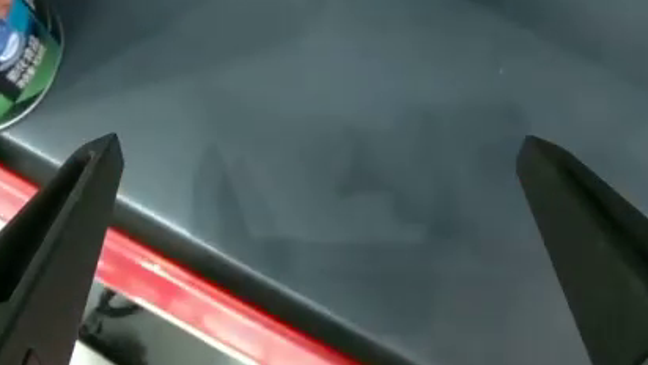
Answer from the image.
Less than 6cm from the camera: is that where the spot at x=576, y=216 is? No
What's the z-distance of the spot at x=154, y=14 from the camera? 18.0cm
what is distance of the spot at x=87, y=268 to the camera 9.8cm
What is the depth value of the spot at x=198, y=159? 17.3cm
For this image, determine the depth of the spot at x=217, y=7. 18.5cm
